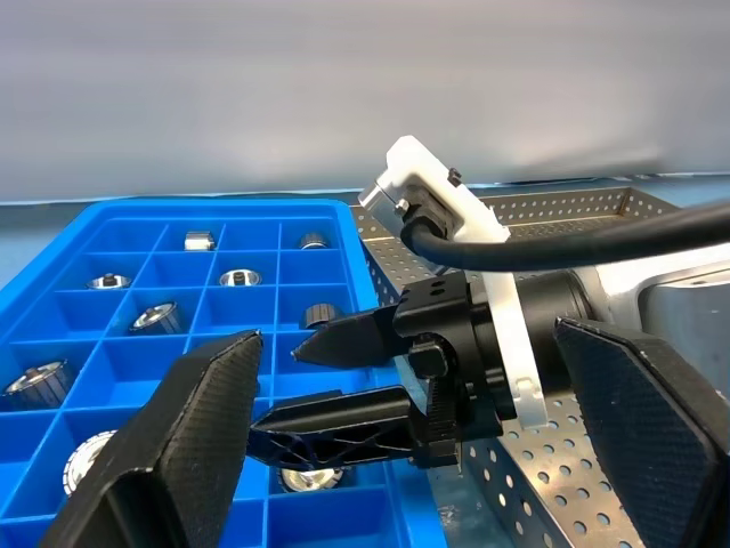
How far would I have to move to get from the point at (21,435) to the point at (185,284) in a straight line? I need it in cm. Roughly is fine. Spell it out.
sixteen centimetres

Distance of the point at (303,453) relative to the point at (642,314)? I need it in cm. Roughly is fine. Spell it out.
twelve centimetres

Distance, the point at (164,309) to the point at (509,359)? I need it in cm. Roughly is fine. Spell it out.
twenty-five centimetres

Tell me which of the point at (509,359) and the point at (666,469) is more distant from the lens.
the point at (509,359)

I'd like the distance from the camera to the point at (21,435). I need it in cm. Roughly is fine. Spell it out.
twenty-two centimetres

How far does the camera sit from the point at (164,309)? I need it in cm. Roughly is fine. Spell it out.
thirty-one centimetres

Let me know the depth of the point at (303,453). I need it in cm. Roughly is fine. Spell it out.
fifteen centimetres

From where this photo was taken, how far away is the point at (185,284)? I need it in cm. Roughly is fine. Spell it out.
thirty-six centimetres

